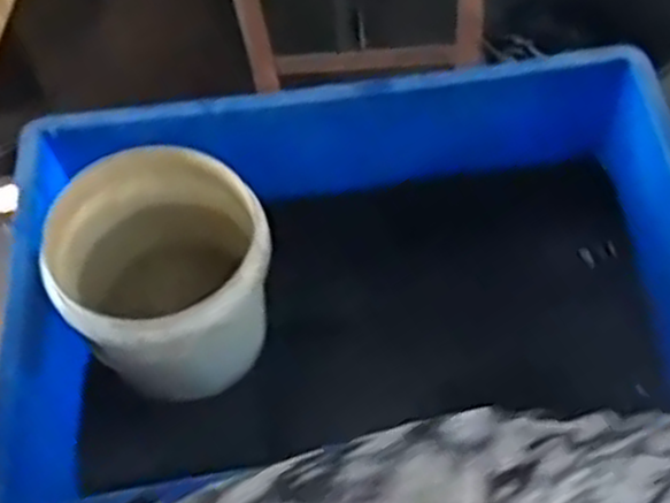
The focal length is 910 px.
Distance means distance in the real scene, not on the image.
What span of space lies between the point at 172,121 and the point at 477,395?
1.088 ft

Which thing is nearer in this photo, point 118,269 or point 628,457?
point 628,457

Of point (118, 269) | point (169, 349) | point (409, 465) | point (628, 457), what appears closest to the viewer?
point (628, 457)

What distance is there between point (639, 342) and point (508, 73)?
0.248m

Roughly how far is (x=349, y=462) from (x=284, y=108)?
0.459 meters

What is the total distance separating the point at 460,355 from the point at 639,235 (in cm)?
18.4

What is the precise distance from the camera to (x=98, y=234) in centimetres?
70.4

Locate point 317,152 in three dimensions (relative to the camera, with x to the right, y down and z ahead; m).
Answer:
(-0.015, -0.084, 0.778)

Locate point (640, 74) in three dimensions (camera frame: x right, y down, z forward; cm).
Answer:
(25.1, -14.5, 74.3)

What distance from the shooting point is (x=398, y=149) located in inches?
31.00

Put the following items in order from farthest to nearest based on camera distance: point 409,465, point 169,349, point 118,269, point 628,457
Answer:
1. point 118,269
2. point 169,349
3. point 409,465
4. point 628,457

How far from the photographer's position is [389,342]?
742mm

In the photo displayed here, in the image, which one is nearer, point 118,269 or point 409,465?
point 409,465

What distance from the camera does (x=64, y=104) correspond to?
5.159ft

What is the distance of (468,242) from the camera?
29.29 inches

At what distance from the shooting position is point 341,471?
32.8 cm

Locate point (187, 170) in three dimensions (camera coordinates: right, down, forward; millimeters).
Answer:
(-113, -62, 707)

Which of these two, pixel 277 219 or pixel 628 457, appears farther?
pixel 277 219

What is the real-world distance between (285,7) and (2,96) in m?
0.499

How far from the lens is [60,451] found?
696mm

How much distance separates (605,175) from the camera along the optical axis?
0.803 m

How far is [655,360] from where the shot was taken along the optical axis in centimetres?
74.0

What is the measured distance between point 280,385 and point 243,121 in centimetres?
22.0
